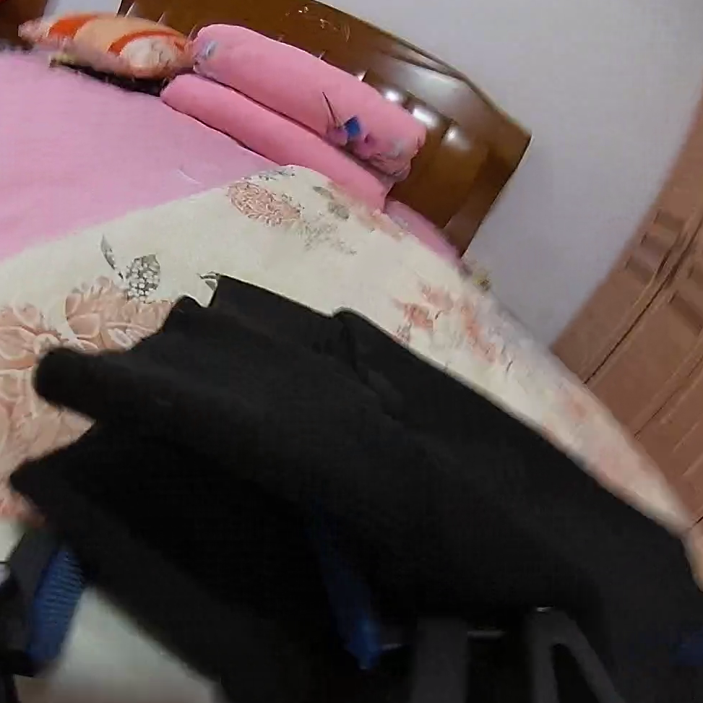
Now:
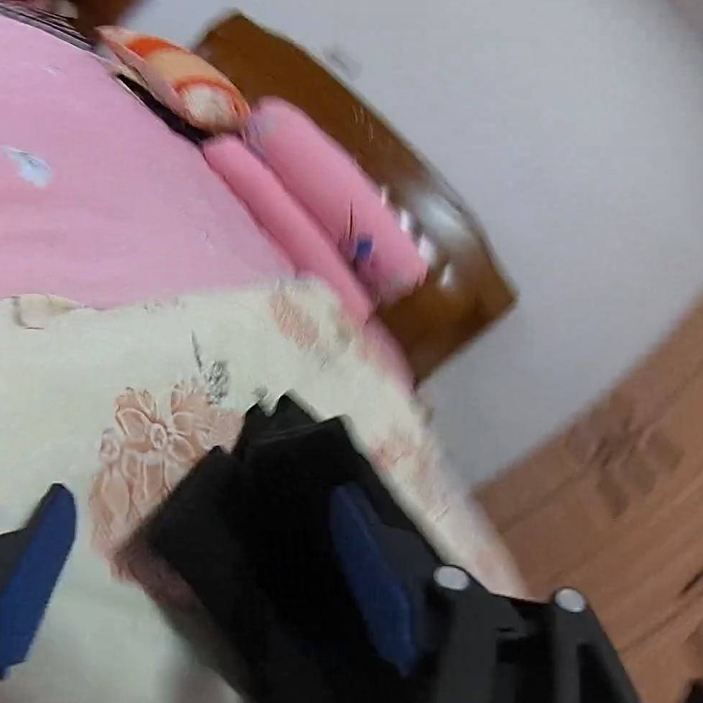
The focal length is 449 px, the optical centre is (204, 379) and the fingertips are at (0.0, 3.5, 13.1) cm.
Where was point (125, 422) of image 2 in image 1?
out of view
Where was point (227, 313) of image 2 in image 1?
[162, 211]
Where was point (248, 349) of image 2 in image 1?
[190, 238]
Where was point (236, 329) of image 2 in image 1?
[173, 223]
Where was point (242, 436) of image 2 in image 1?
[164, 323]
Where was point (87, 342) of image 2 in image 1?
out of view
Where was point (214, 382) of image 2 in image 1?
[136, 277]
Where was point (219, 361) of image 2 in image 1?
[143, 256]
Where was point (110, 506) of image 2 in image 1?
out of view
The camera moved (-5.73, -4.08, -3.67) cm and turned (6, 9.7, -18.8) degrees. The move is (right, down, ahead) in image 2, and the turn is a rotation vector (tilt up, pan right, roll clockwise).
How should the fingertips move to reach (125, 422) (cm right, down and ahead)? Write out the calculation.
Match in image 1: out of view, so can't triangulate
Depth by eye ≈ 16.6 cm
Right of the camera = (x − centre x) × depth ÷ focal length = (125 − 204) × 16.6 ÷ 449 = -2.9 cm
Down from the camera = (y − centre y) × depth ÷ focal length = (422 − 379) × 16.6 ÷ 449 = 1.6 cm
From the fingertips = (right, down, depth) − fingertips = (-2.9, 1.6, 16.6) − (0.0, 3.5, 13.1) = (-2.9, -1.9, 3.5) cm
Between the fingers? no
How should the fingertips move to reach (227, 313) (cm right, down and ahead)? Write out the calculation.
Match in image 1: (162, 211)
Lens distortion: small
Corrected for the turn = (162, 211) rotated by (-6, -9.7, 18.8) degrees = (136, 243)
Shift in x = 136 − 227 = -91 px
Pixels from centre = 136 − 204 = -68 px
Depth = (focal length × move right − pixels from centre × move ahead) ÷ shift = (449 × (-5.73) − (-68) × (-3.67)) ÷ (-91) = (-2572.77 − 249.56) ÷ (-91) = -2822.33 ÷ (-91) = 31.0 cm
Right of the camera = (x − centre x) × depth ÷ focal length = (227 − 204) × 31.0 ÷ 449 = 1.6 cm
Down from the camera = (y − centre y) × depth ÷ focal length = (313 − 379) × 31.0 ÷ 449 = -4.6 cm
From the fingertips = (right, down, depth) − fingertips = (1.6, -4.6, 31.0) − (0.0, 3.5, 13.1) = (1.6, -8.1, 17.9) cm
Between the fingers? no
